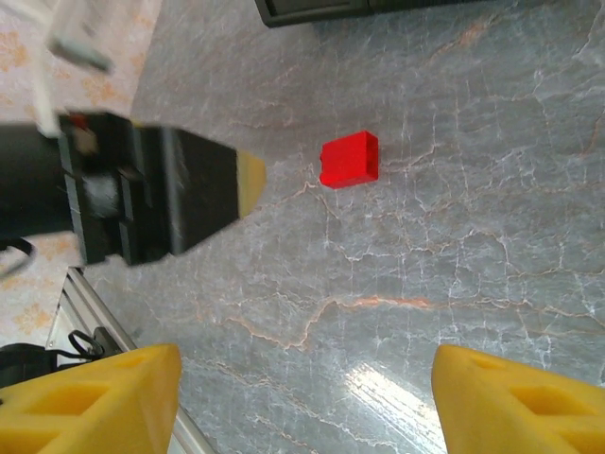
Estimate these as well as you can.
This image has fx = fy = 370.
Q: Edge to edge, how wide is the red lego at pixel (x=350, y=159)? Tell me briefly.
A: I'd estimate 4 centimeters.
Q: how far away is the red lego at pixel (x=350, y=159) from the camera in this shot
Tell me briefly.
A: It's 25 centimeters away.
